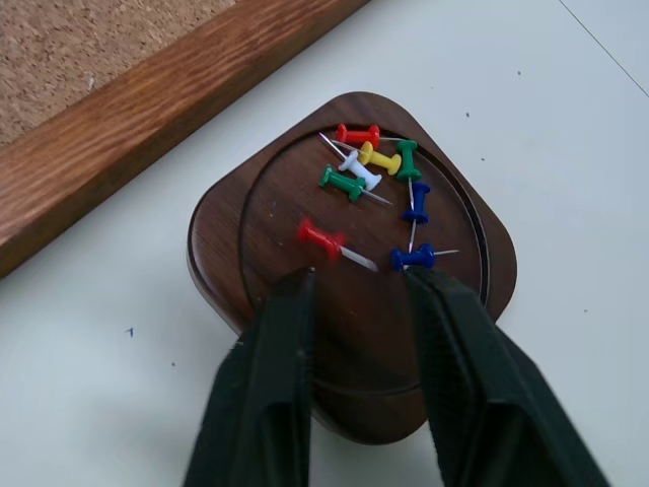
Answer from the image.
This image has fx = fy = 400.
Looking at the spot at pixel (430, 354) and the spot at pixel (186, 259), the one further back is the spot at pixel (186, 259).
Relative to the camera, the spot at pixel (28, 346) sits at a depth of 93 mm.
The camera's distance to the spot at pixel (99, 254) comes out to 101 mm.
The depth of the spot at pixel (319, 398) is 105 mm.
